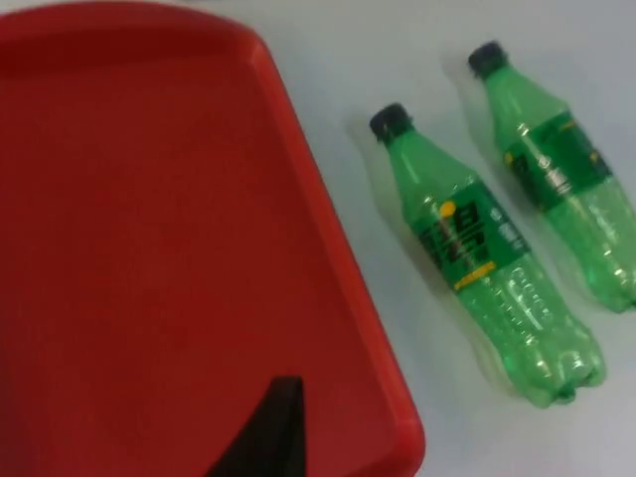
At what distance from the camera does the spot at (413, 89) appear? Tell me briefly.

Somewhere near 49.9 cm.

So how far away from us is the red tray at (149, 249) in this picture? Tell me briefly.

It's 38.7 cm away.

Estimate depth: the spot at (181, 317). Tell me briefly.

Maybe 37.9 cm.

